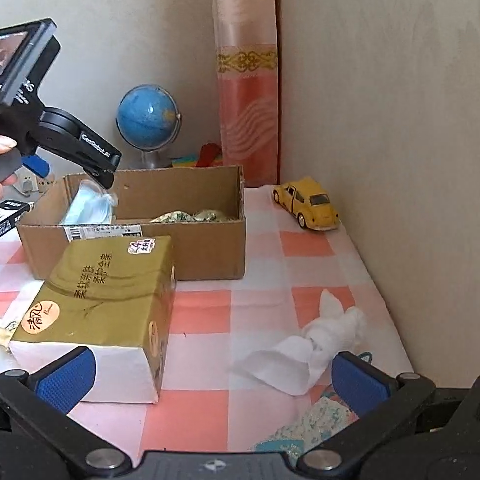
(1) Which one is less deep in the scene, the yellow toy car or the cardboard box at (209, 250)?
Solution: The cardboard box, I think.
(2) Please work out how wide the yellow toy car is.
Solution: I'd put it at 5.0 cm.
